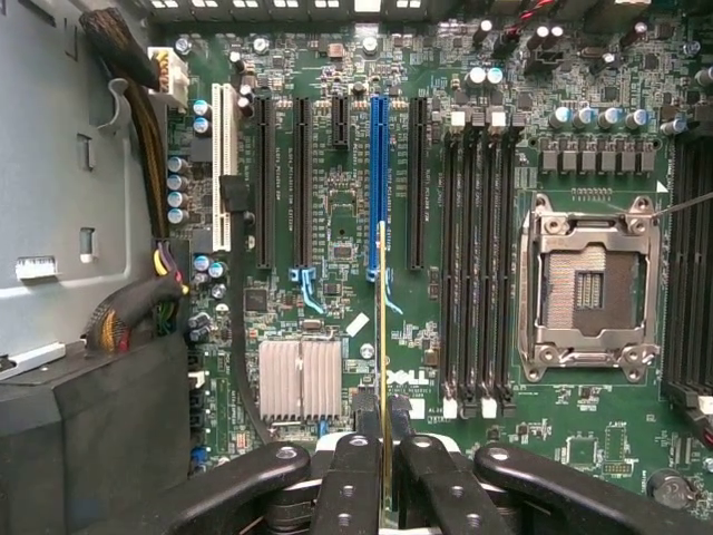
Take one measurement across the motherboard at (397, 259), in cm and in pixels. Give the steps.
Actual size: about 26.3 cm
Opposite edges: (193, 259), (675, 259)
Size in pixels = 675 - 193 = 482 px
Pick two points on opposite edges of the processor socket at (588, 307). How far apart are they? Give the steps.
Actual size: about 8.4 cm
Opposite edges: (588, 366), (590, 212)
Size in pixels = sqrt((590 - 588)^2 + (366 - 212)^2) = 154 px
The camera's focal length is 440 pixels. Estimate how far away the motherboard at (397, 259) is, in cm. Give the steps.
Distance = focal length * actual size / size in pixels = 440 * 26.3 / 482 = 24.0 cm
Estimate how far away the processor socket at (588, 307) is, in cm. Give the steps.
Distance = focal length * actual size / size in pixels = 440 * 8.4 / 154 = 24.0 cm
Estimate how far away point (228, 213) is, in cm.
22.3
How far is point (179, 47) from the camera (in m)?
0.234
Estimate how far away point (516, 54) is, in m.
0.234
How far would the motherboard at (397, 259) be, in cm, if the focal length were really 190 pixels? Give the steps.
Distance = focal length * actual size / size in pixels = 190 * 26.3 / 482 = 10.4 cm
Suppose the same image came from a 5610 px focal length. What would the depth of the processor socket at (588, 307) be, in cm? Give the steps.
Distance = focal length * actual size / size in pixels = 5610 * 8.4 / 154 = 306.0 cm
